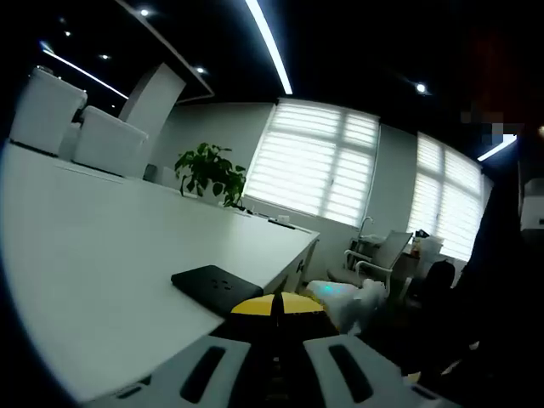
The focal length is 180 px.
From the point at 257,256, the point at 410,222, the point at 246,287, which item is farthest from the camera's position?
the point at 410,222

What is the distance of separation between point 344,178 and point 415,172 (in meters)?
1.17

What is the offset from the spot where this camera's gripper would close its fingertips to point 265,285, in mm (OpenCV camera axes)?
(-8, 18, 23)

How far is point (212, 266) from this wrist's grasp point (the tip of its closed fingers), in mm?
52

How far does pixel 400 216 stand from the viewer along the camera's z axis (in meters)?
2.06

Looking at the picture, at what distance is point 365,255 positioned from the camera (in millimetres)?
1855

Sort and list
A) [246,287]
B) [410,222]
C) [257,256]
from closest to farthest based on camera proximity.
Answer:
[246,287]
[257,256]
[410,222]

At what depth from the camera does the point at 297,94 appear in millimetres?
2651

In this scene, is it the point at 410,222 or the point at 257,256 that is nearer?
the point at 257,256

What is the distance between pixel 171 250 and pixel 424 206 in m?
2.91

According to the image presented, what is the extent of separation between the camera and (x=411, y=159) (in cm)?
210.2

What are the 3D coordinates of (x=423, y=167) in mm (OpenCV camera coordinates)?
(2261, -618, 2039)

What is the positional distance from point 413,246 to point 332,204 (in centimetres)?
129.4

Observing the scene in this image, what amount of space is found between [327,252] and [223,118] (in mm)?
2884

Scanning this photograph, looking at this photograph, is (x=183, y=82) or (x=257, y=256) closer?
(x=257, y=256)

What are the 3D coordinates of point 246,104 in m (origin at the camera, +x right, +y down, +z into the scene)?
(-0.580, -1.874, 2.883)

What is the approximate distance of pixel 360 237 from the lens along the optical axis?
1938 millimetres

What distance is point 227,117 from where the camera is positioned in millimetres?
2932

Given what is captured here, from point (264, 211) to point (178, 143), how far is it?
2.40 m

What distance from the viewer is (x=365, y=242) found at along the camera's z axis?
185.9 cm

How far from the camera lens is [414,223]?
2.00 meters

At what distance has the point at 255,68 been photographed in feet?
7.56

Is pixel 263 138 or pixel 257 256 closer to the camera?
pixel 257 256

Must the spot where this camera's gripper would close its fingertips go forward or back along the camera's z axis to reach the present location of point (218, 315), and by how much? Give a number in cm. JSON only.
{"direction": "back", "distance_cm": 4.3}

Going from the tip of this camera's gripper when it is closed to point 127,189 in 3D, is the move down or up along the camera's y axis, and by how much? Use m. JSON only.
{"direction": "up", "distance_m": 0.101}

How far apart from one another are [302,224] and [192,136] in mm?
2668

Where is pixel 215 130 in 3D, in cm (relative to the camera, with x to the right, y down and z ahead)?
(-114.1, -140.5, 294.5)
